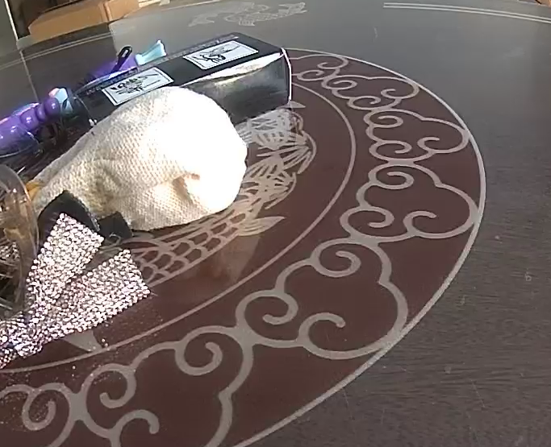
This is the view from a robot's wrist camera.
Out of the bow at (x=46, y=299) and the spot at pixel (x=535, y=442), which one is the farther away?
bow at (x=46, y=299)
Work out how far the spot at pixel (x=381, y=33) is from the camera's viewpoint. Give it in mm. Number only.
371
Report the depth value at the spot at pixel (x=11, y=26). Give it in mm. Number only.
3215
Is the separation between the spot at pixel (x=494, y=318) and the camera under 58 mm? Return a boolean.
False
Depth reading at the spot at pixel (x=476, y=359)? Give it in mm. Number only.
133
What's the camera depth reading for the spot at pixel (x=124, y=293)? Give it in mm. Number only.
174
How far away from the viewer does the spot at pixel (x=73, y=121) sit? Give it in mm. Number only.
291
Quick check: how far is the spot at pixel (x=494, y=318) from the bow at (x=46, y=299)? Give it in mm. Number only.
150
